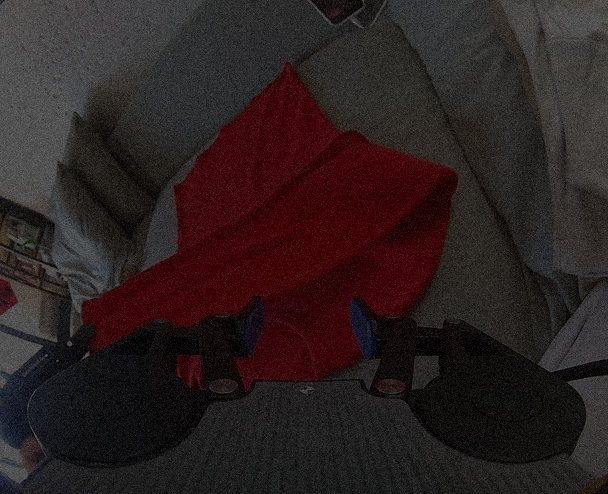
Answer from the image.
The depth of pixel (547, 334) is 13.8 centimeters.
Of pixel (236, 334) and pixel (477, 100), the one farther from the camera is pixel (477, 100).
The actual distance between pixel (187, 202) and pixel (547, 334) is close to 63.2 centimeters.
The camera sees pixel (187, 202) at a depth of 57.5 centimeters.
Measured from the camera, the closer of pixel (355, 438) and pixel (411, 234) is pixel (355, 438).
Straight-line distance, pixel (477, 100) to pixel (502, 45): 6.4 centimeters.
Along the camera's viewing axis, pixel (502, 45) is 16.2 centimeters out.
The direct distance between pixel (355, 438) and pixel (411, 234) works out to 18.9 centimeters.
